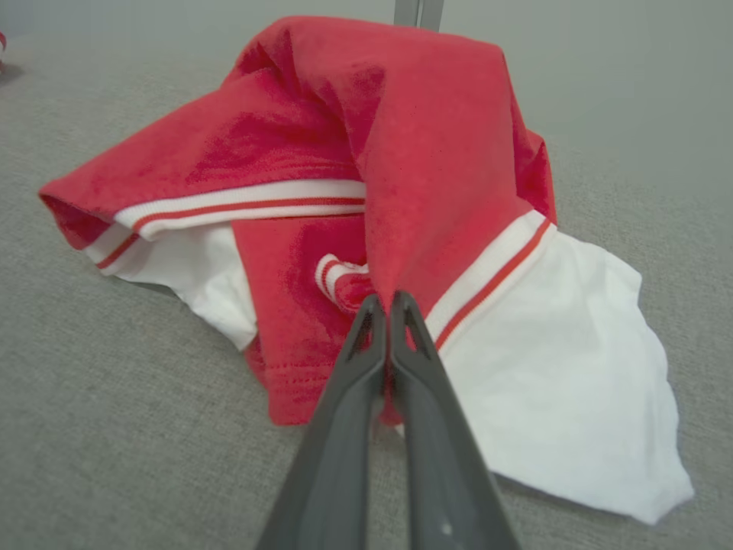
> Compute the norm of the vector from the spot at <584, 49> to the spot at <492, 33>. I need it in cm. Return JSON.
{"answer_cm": 13.7}
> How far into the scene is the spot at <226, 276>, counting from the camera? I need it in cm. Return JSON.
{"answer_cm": 15.1}
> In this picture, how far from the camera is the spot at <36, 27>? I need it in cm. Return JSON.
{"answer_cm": 80.8}
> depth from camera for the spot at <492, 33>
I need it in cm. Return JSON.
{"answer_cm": 56.2}
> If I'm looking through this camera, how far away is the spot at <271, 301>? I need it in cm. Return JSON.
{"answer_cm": 13.8}
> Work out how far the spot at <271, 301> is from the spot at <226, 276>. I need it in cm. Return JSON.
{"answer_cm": 2.7}
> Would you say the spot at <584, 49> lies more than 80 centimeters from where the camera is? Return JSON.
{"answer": false}
